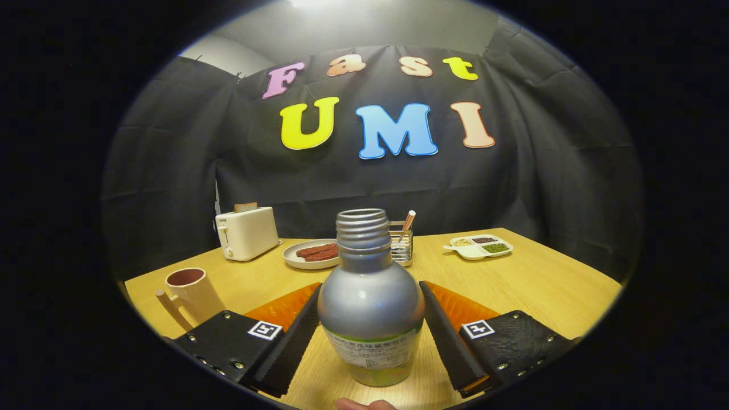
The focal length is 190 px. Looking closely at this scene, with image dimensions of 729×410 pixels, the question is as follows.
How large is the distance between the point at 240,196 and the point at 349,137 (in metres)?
0.668

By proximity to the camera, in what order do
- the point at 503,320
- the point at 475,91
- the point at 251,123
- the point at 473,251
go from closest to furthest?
the point at 503,320
the point at 473,251
the point at 475,91
the point at 251,123

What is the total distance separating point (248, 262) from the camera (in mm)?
434

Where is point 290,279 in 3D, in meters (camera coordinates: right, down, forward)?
(-0.166, 0.161, 0.342)

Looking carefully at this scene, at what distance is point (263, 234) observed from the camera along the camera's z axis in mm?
534

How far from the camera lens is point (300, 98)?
2.403 feet

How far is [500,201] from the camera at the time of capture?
657 mm

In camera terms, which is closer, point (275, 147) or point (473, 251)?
point (473, 251)

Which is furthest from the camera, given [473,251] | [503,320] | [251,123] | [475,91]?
[251,123]

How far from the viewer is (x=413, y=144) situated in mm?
689

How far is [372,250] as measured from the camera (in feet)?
0.310

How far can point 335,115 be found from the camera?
2.347ft

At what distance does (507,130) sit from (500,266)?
748 millimetres

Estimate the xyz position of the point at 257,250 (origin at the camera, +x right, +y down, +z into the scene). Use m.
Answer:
(-0.346, 0.135, 0.490)

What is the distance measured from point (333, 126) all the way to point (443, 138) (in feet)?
1.537

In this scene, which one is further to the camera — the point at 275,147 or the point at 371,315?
the point at 275,147

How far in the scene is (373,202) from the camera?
0.727 meters

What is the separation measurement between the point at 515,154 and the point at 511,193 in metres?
0.215

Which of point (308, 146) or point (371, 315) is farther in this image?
point (308, 146)

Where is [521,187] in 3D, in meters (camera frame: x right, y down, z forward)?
(0.676, -0.130, 0.616)

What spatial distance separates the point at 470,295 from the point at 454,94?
0.926 m

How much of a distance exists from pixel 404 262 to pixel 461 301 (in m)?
0.292

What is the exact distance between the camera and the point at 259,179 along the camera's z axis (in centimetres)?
79.2
